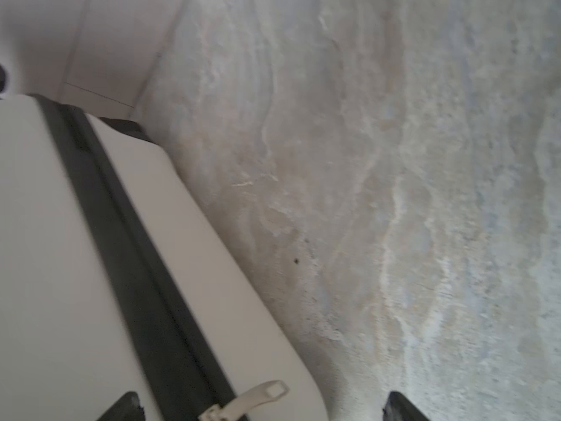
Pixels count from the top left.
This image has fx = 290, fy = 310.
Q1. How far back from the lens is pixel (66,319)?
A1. About 4.9 in.

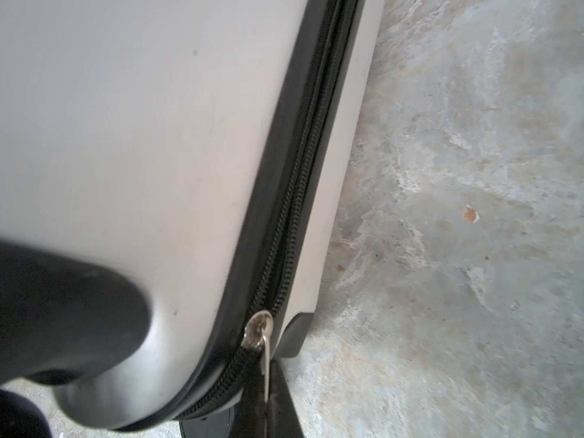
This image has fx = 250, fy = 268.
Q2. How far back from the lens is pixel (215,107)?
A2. About 2.6 in.

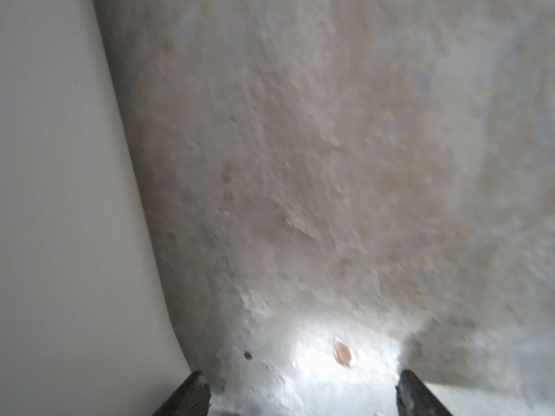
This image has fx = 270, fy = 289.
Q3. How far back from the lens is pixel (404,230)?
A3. About 3.4 in.

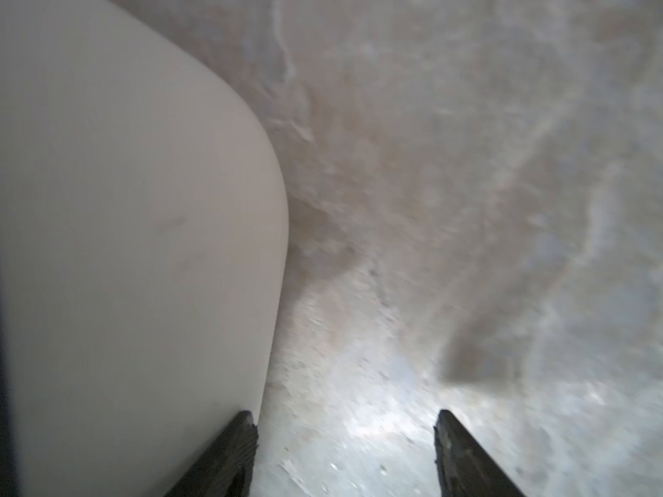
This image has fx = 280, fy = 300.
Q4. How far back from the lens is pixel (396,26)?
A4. About 3.5 in.

